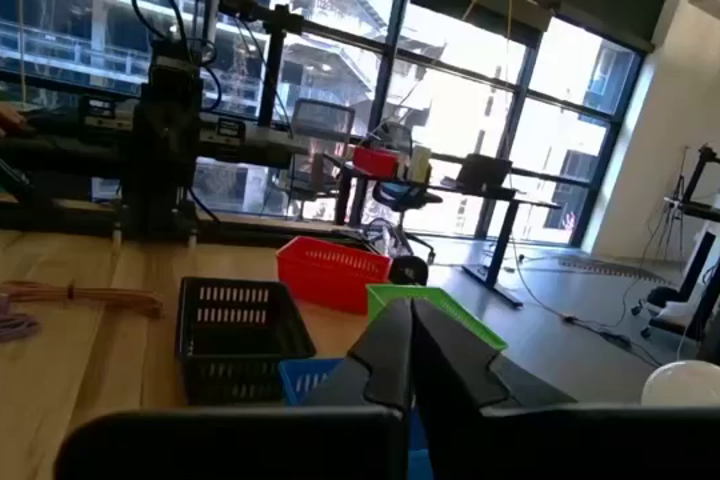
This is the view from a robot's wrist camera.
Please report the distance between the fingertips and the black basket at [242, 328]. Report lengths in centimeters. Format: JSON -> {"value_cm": 42.6}
